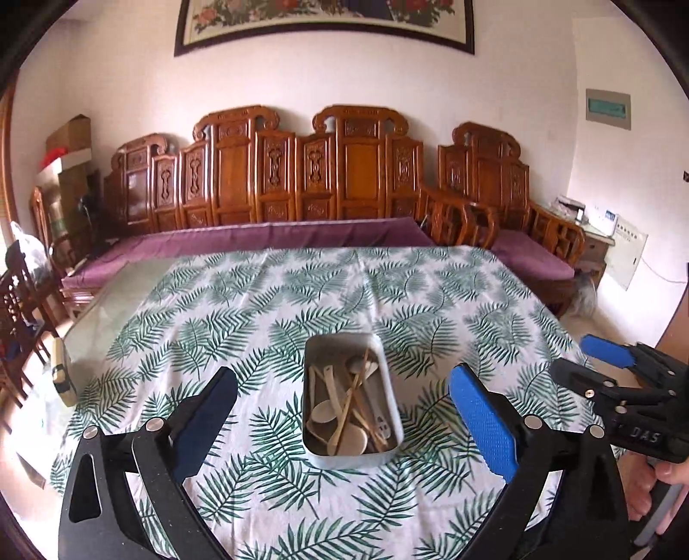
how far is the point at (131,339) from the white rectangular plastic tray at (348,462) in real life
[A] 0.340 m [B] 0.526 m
B
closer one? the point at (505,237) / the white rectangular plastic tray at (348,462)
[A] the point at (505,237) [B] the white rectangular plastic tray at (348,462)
B
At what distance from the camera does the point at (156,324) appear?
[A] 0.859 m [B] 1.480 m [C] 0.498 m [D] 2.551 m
C
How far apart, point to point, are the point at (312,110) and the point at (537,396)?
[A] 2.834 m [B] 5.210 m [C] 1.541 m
C
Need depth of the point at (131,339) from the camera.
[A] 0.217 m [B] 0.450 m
B
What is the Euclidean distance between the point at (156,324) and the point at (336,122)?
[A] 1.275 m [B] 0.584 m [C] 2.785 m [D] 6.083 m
A
